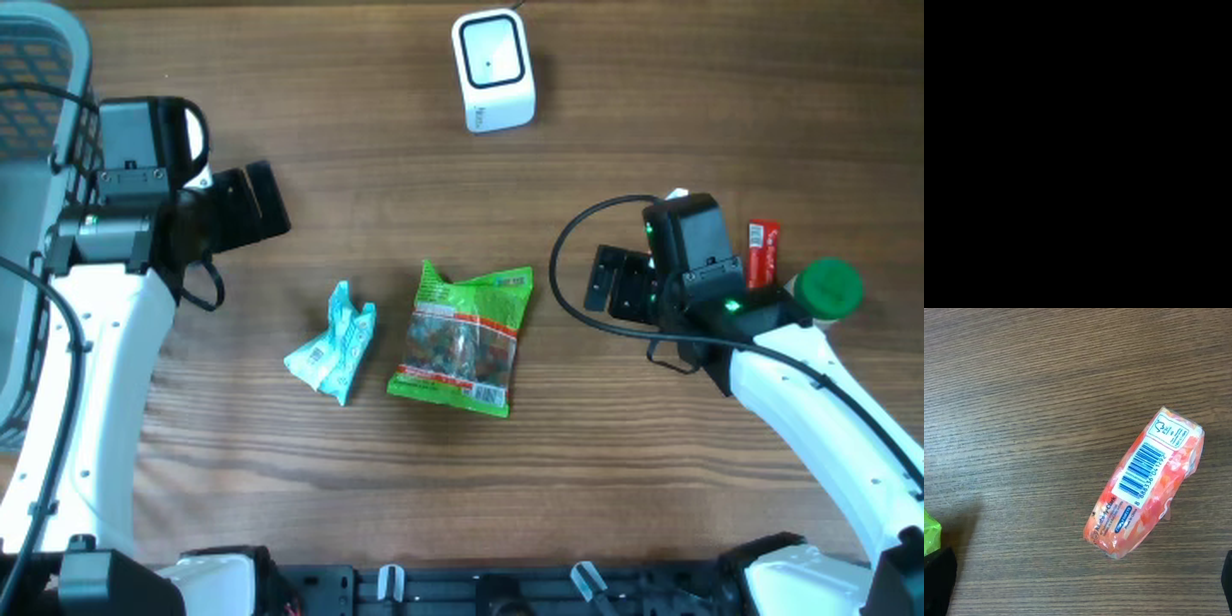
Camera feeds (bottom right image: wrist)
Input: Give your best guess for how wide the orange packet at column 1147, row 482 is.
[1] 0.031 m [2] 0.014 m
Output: [1]
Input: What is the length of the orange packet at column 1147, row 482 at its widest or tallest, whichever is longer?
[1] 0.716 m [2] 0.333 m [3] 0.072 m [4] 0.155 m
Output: [3]
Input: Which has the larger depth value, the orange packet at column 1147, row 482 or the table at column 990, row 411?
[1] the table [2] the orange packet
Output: [1]
